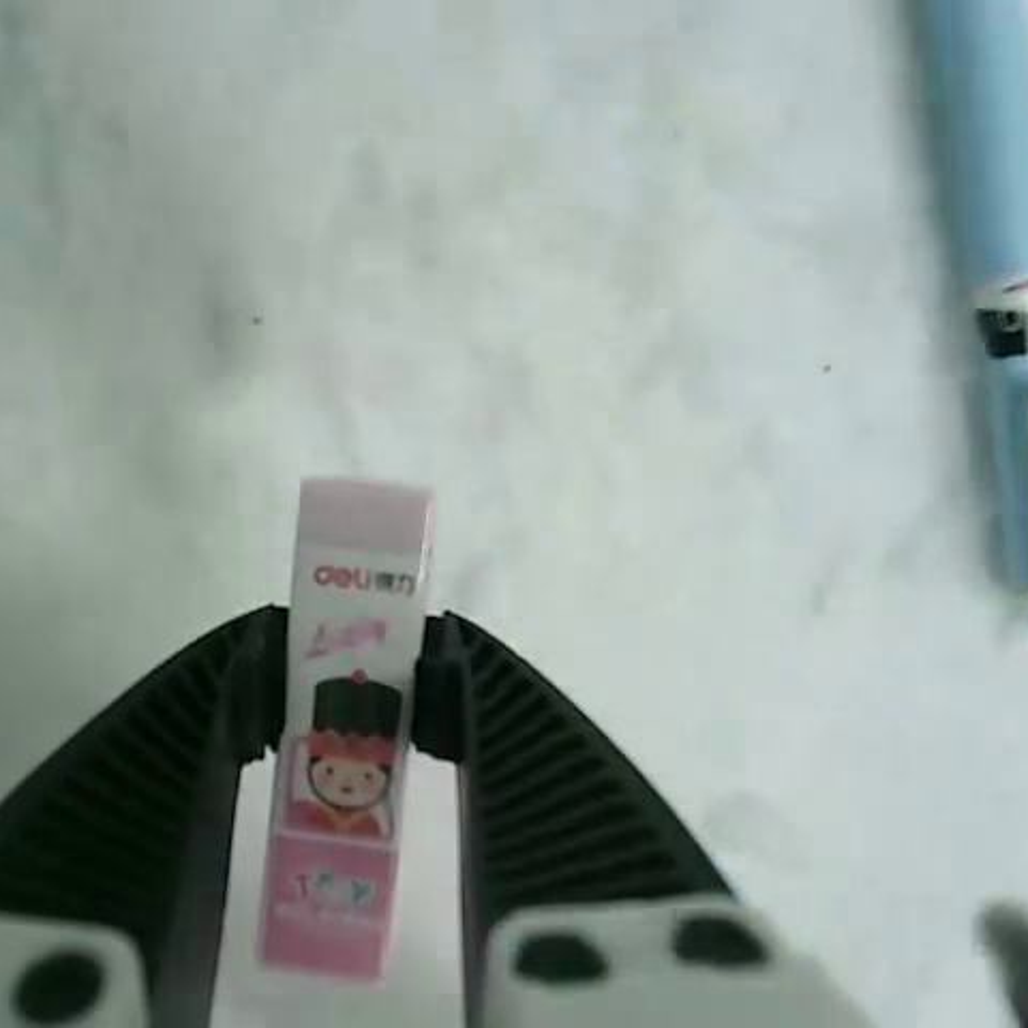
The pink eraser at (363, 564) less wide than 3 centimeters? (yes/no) yes
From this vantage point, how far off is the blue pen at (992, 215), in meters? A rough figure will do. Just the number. 0.16
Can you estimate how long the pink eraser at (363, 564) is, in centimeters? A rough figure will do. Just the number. 7
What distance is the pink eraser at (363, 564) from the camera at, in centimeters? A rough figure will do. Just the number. 13
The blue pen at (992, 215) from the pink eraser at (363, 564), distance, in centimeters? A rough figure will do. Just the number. 12
